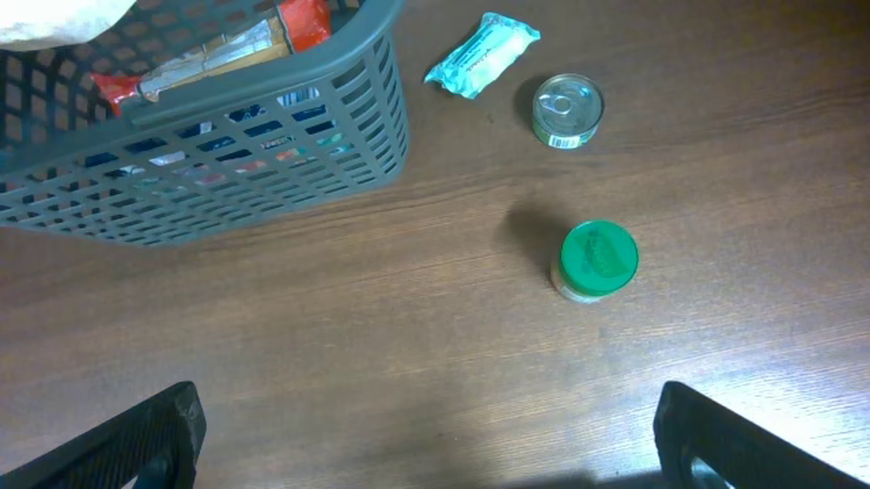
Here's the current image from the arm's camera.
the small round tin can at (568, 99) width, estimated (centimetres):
7.3
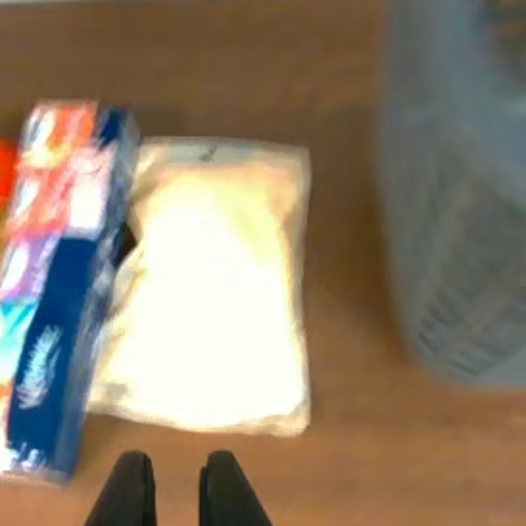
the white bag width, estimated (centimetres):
13.0
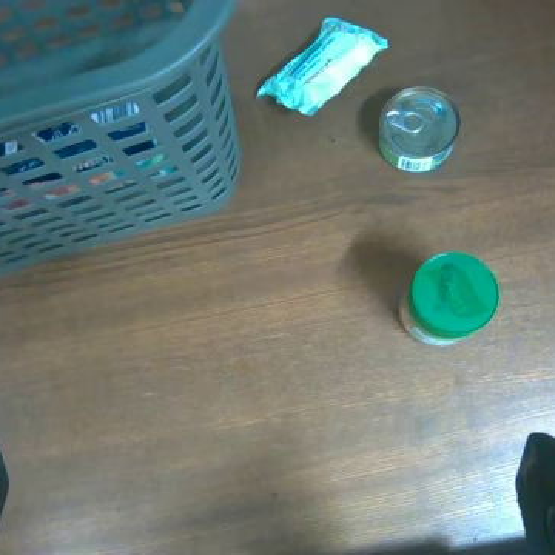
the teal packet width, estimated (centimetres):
5.4
